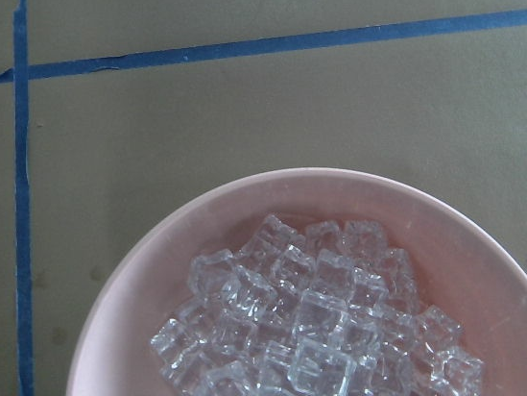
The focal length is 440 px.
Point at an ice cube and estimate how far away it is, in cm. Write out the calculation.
Location: (320, 371)
Opposite edges: (293, 361), (348, 380)
Apparent span = √((348 − 293)² + (380 − 361)²) = 58 px
Actual span ≈ 2.8 cm
Depth = focal length × actual span / apparent span = 440 × 2.8 / 58 = 21.2 cm
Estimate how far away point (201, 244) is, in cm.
23.1
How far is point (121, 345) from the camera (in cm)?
21.1
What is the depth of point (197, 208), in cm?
18.7
